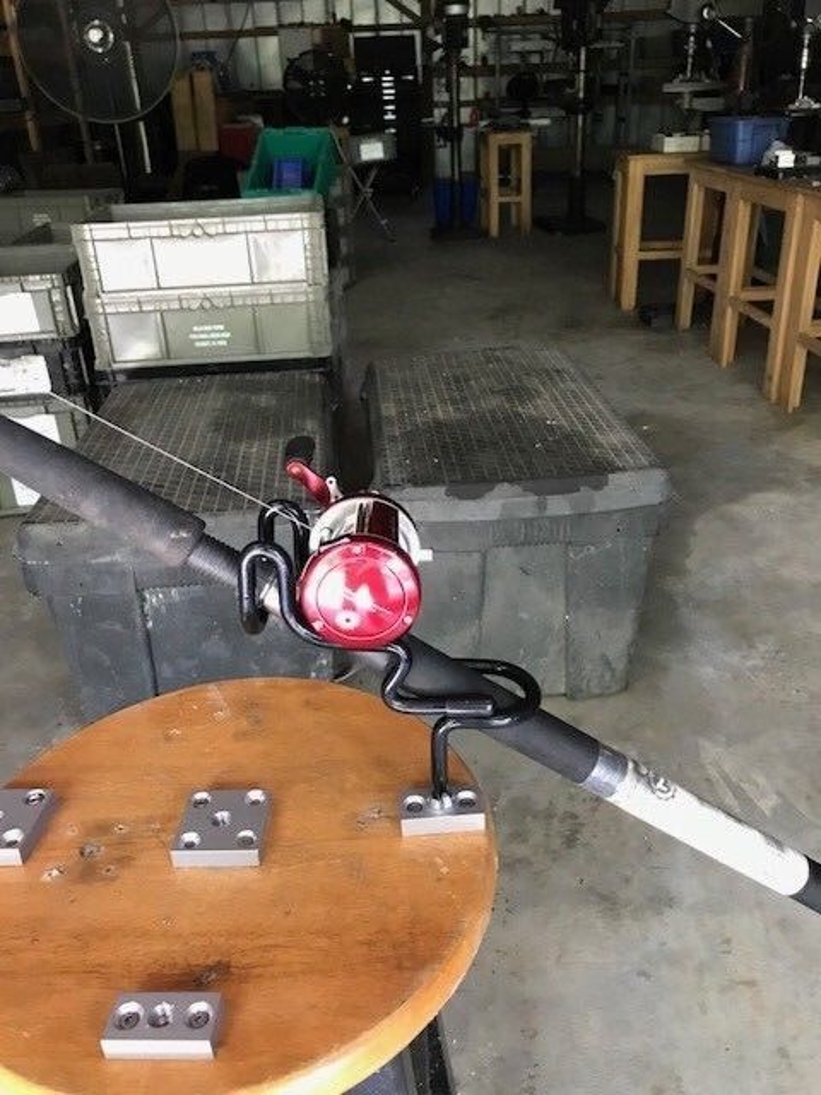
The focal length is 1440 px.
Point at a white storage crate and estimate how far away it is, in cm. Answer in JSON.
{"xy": [206, 247], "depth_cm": 344.2}
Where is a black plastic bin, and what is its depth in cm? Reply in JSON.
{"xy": [522, 509], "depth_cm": 282.3}
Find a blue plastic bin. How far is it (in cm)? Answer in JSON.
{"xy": [744, 137], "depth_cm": 491.9}
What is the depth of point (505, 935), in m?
2.586
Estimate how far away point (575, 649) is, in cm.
302.5
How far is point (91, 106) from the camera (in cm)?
465.5
